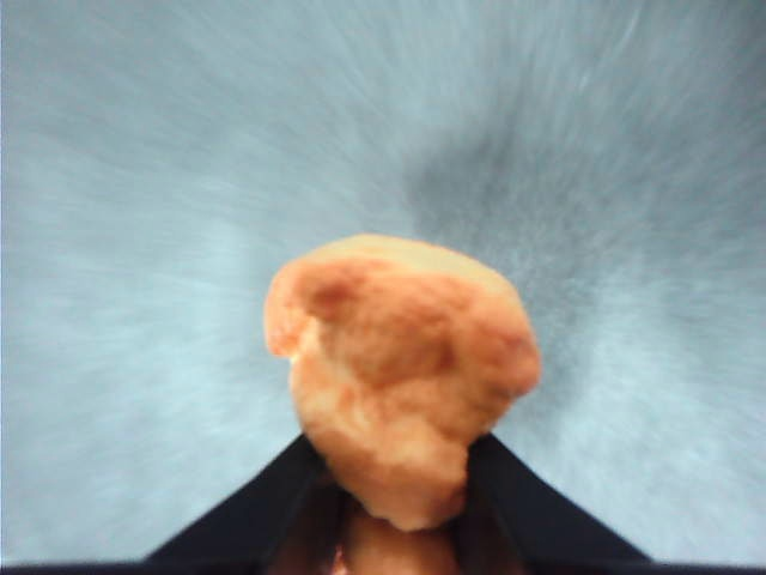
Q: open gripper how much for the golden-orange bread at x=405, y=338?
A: Roughly 4.0 centimeters.
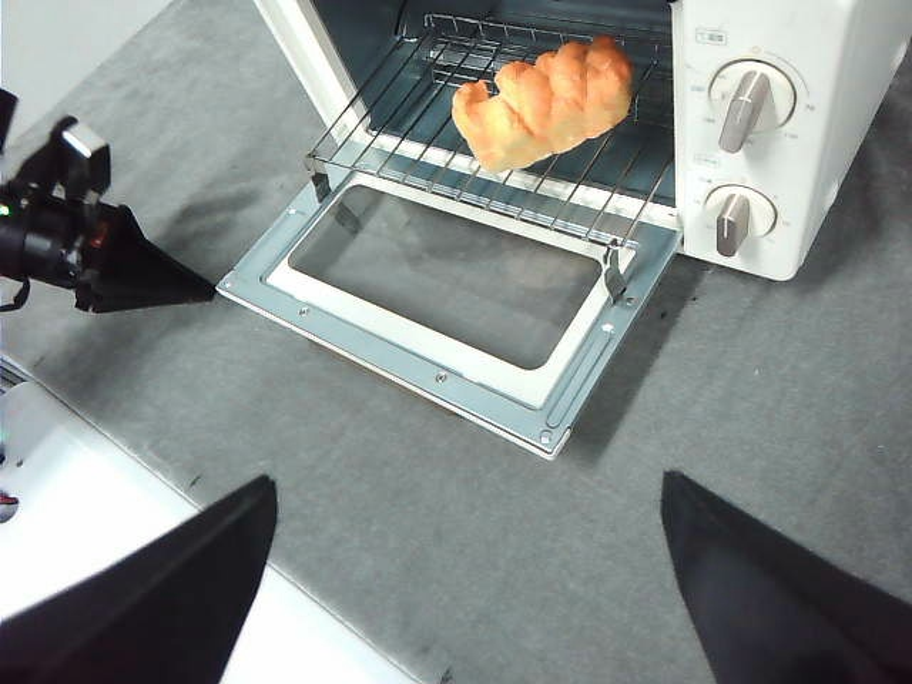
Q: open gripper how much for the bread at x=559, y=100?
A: Roughly 5.2 centimeters.
